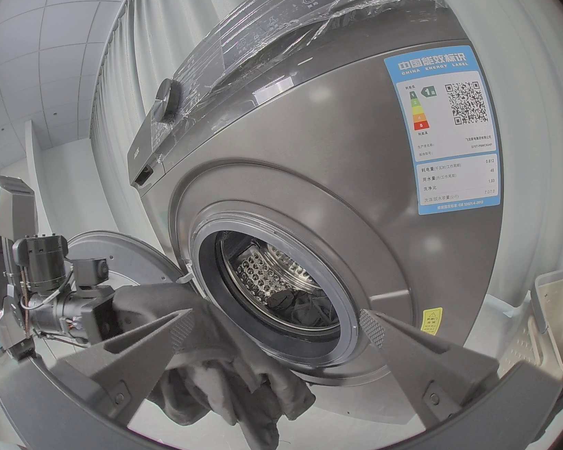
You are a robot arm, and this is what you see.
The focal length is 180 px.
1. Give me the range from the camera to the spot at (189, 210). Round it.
28 centimetres
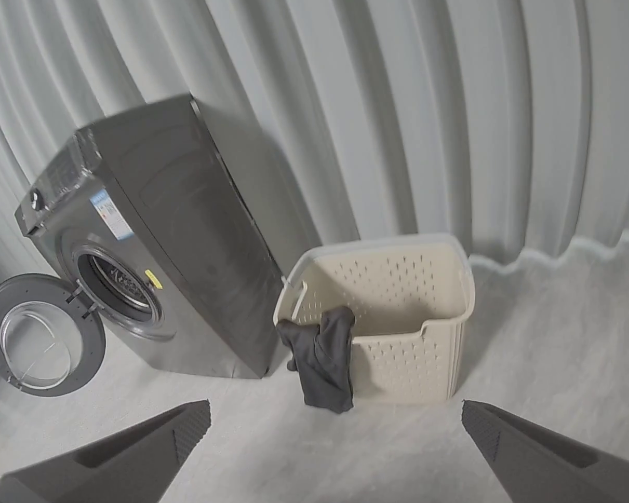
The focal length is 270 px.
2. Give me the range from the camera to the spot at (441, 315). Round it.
68 centimetres
